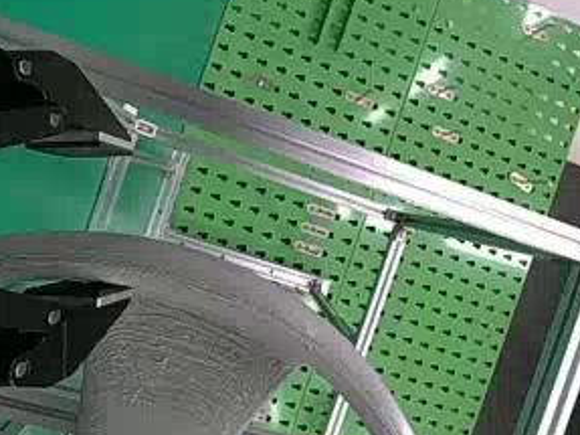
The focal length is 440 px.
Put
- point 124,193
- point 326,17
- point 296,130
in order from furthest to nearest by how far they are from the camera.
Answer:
1. point 326,17
2. point 124,193
3. point 296,130

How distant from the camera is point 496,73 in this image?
1.141m

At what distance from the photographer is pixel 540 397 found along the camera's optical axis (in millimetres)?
300

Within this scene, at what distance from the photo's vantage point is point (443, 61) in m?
1.123

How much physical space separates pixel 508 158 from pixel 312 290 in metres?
0.644

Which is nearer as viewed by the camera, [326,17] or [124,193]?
[124,193]

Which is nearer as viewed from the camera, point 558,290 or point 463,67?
point 463,67

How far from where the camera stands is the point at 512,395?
1237mm

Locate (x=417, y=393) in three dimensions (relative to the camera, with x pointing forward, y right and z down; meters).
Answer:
(1.172, 0.348, 0.479)

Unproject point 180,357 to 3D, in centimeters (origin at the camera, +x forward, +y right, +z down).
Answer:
(17.3, -4.3, 5.5)

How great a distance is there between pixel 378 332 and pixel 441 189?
0.948m

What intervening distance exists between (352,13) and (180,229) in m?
0.687

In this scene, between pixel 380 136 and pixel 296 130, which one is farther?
pixel 380 136

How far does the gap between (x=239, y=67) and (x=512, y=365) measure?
3.654 feet

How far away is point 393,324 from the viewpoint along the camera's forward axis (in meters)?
1.151

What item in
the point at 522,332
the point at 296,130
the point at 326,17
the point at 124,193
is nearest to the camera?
the point at 296,130

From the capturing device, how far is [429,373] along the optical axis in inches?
46.17

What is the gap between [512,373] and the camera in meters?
1.232

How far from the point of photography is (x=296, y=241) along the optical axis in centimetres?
110.8

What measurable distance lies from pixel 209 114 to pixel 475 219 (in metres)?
0.176

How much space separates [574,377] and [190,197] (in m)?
0.909

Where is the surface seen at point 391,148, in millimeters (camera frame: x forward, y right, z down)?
(1120, 263, -178)

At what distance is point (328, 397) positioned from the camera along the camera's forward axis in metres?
1.142
